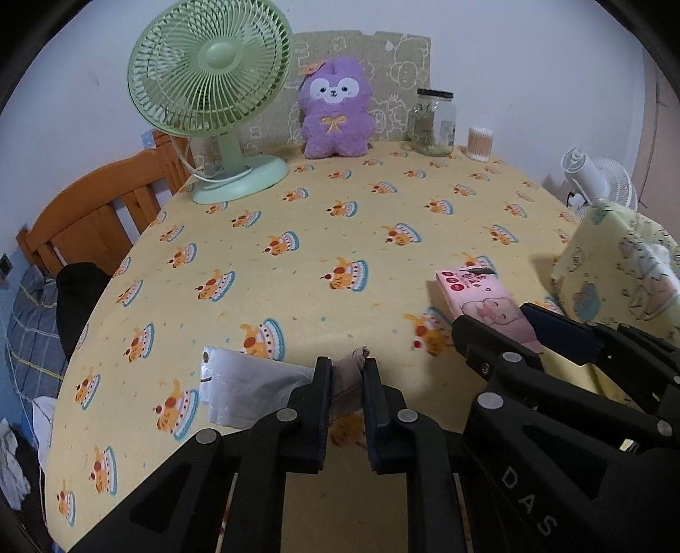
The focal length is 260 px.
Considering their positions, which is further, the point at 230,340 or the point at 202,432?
the point at 230,340

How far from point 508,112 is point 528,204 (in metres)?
0.401

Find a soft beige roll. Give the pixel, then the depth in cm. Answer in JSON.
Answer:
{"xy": [351, 374], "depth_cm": 11.1}

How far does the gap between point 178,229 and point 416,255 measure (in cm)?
30.4

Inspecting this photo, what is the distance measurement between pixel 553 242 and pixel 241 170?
0.466m

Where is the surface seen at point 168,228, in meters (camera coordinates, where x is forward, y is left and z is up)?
(0.307, 0.252, 0.100)

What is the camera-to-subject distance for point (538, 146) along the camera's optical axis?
0.513 meters

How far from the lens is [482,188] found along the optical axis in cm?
33.4

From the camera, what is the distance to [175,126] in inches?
8.46

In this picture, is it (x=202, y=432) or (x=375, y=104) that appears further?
(x=375, y=104)

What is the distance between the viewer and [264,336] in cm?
17.5

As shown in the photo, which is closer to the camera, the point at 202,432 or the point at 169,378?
the point at 202,432

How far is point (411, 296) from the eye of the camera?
19.3 centimetres

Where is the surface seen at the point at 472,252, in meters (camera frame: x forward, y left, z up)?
(0.228, -0.124, 0.044)

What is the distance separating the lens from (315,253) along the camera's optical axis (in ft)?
0.771

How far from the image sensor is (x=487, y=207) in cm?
29.0

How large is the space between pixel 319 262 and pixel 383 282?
0.059 meters

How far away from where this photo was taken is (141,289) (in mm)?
218
